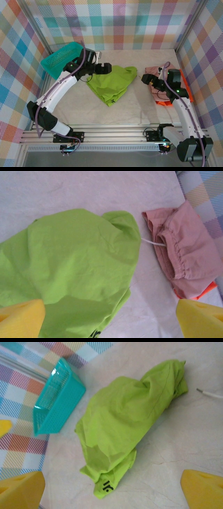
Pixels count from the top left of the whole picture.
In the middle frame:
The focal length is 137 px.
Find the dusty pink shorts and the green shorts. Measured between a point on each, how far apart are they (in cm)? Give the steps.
Dusty pink shorts: pixel (184, 251), depth ≈ 44.6 cm
Green shorts: pixel (69, 264), depth ≈ 28.1 cm
Difference in the image plane ≈ 33.0 cm
Depth difference = 44.6 − 28.1 = 16.5 cm
Distance = √(difference in the image plane² + depth difference²) = √(33.0² + 16.5²) = 36.9 cm
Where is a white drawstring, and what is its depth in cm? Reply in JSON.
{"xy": [158, 244], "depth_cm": 45.2}
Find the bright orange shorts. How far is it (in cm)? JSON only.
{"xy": [205, 291], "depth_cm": 50.8}
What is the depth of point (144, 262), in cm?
45.9
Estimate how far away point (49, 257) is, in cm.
27.8
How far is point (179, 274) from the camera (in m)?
0.443
